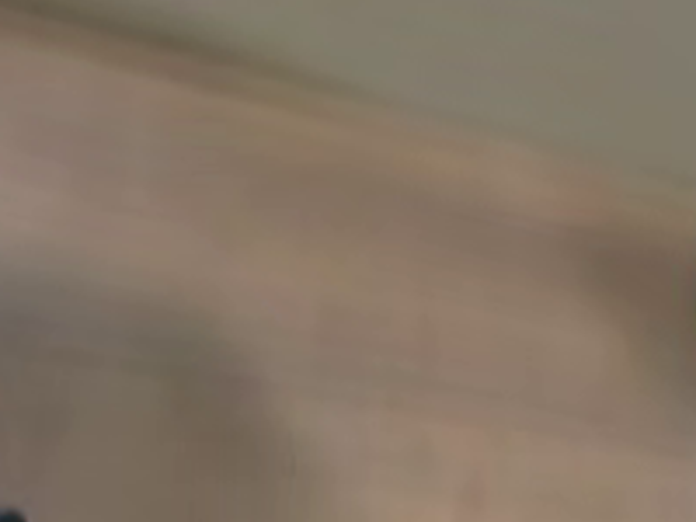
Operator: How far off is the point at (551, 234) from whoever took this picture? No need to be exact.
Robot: 67 cm
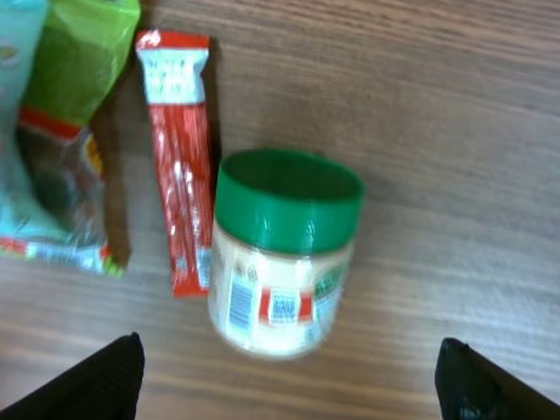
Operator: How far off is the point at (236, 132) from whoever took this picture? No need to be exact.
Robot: 21 cm
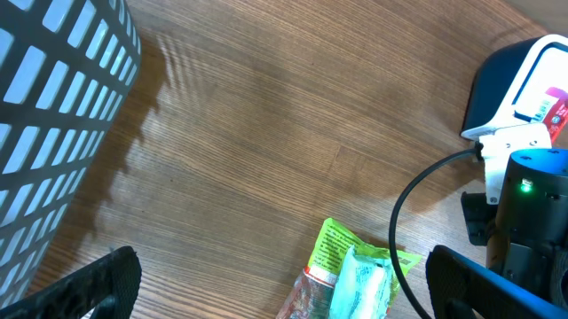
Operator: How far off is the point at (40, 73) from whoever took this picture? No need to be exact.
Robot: 15 cm
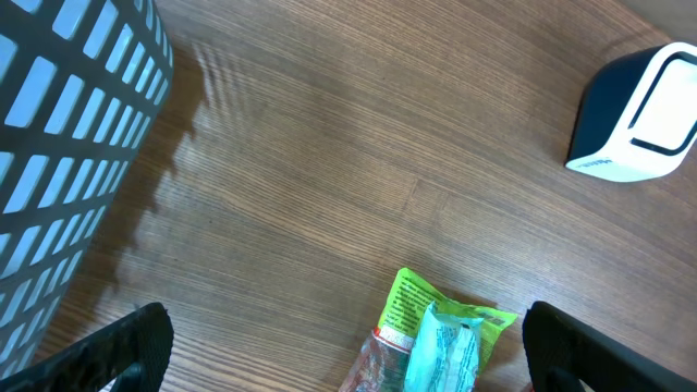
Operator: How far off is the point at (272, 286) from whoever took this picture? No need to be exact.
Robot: 33 cm
